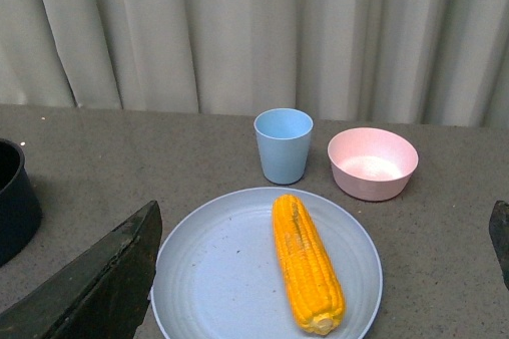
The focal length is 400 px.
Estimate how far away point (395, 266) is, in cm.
43.5
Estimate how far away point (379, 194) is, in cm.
51.0
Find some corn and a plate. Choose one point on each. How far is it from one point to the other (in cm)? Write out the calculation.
Corn: pixel (315, 292), depth ≈ 34.6 cm
Plate: pixel (218, 297), depth ≈ 39.4 cm
Gap across the image ≈ 9.5 cm
Depth gap = 39.4 − 34.6 = 4.8 cm
Total distance = √(gap across the image² + depth gap²) = √(9.5² + 4.8²) = 10.6 cm
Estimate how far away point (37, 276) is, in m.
0.424
